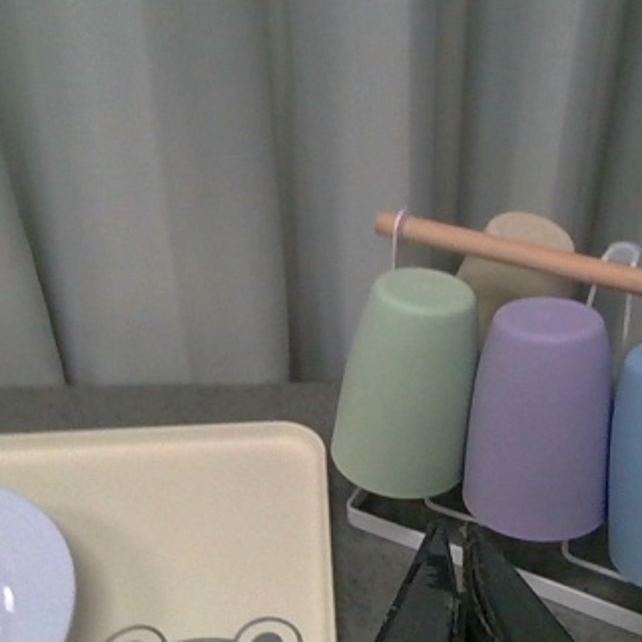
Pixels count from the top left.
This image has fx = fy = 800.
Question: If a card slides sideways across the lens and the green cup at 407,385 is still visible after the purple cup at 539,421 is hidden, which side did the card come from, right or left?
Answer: right

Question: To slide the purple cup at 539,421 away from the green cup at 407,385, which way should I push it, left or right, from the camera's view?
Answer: right

